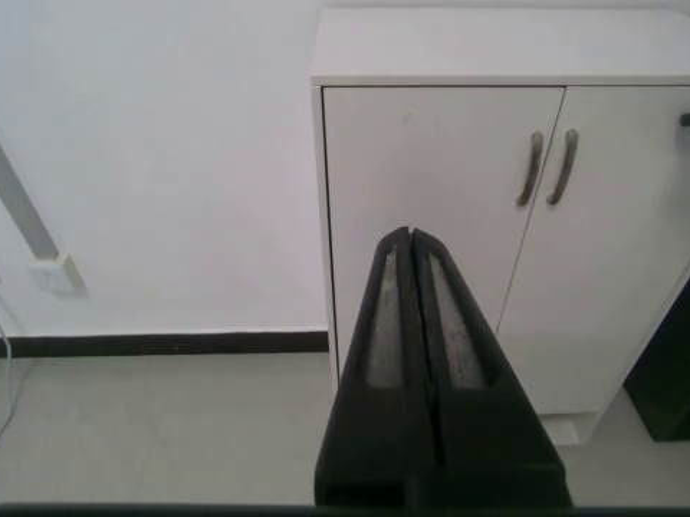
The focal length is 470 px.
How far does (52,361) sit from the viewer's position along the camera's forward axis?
1.02 metres

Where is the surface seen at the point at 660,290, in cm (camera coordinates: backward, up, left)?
(-57.2, -4.1, -40.2)

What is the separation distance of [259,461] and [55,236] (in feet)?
1.73

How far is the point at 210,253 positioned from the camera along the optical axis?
84.6cm

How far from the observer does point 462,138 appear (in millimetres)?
438

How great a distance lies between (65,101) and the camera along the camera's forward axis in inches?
26.55

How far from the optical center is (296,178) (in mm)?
748

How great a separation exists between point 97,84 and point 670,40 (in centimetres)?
70.5

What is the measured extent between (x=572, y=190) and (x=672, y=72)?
0.13 m

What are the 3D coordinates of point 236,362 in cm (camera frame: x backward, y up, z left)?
(-100.3, -22.1, 22.8)

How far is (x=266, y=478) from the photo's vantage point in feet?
2.70

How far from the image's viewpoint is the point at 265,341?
989 millimetres

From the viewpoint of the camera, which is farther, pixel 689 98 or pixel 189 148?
pixel 189 148

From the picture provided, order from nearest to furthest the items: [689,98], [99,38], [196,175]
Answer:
1. [689,98]
2. [99,38]
3. [196,175]

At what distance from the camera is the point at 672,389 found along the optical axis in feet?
2.52

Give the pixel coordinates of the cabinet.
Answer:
(490, 216)

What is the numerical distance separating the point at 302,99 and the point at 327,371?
55.6cm

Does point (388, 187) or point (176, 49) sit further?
point (176, 49)
